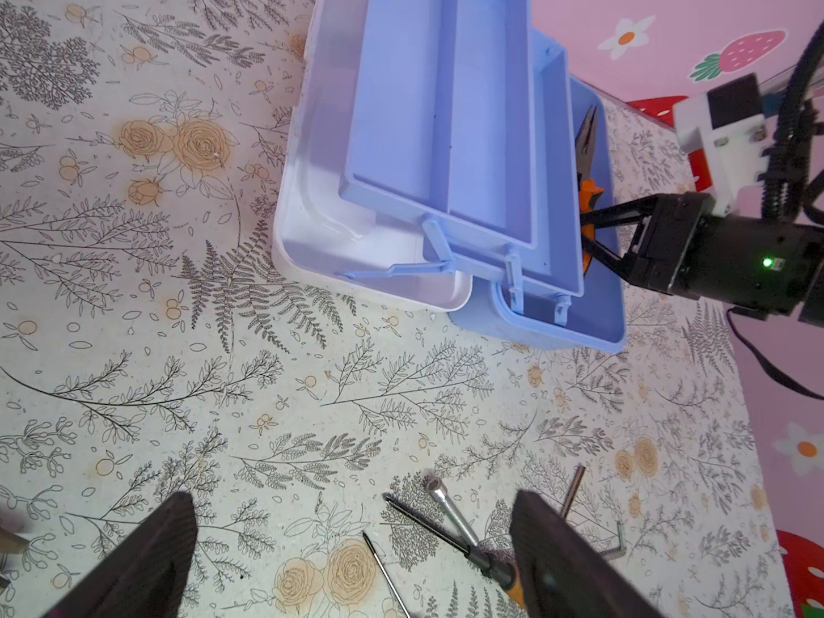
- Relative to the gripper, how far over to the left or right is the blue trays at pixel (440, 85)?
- It's 5.7cm to the right.
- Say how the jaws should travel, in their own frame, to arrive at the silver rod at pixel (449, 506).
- Move 7.7cm to the right, 19.1cm down and 13.7cm forward.
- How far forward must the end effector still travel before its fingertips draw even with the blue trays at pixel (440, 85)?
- It's 21.0cm.
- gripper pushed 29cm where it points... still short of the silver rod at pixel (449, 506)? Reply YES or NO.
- NO
